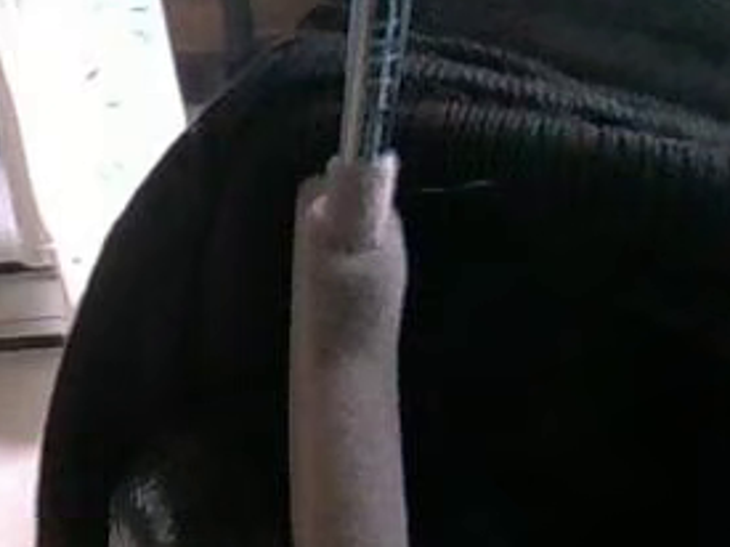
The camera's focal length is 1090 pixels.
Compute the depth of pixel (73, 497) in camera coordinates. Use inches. 3.7
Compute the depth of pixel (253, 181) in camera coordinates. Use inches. 3.3
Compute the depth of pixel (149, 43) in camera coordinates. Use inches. 38.0
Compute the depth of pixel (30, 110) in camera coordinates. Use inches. 28.6
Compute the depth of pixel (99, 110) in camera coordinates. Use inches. 33.2
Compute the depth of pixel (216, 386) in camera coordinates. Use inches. 3.4
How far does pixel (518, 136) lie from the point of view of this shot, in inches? 3.0
